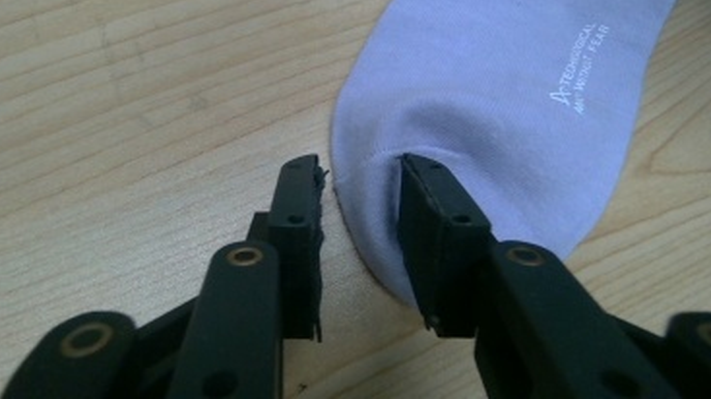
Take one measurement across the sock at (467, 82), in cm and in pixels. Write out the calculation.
Actual size ≈ 8.1 cm
Edge pixels: (368, 42), (628, 147)
Size in pixels = sqrt((628 - 368)^2 + (147 - 42)^2) = 280 px
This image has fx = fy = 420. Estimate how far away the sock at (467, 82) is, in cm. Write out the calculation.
Depth = focal length * actual size / size in pixels = 420 * 8.1 / 280 = 12.2 cm
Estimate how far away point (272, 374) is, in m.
0.048
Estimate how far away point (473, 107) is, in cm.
9.5
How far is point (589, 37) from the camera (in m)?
0.135
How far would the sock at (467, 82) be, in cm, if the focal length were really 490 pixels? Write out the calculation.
Depth = focal length * actual size / size in pixels = 490 * 8.1 / 280 = 14.2 cm
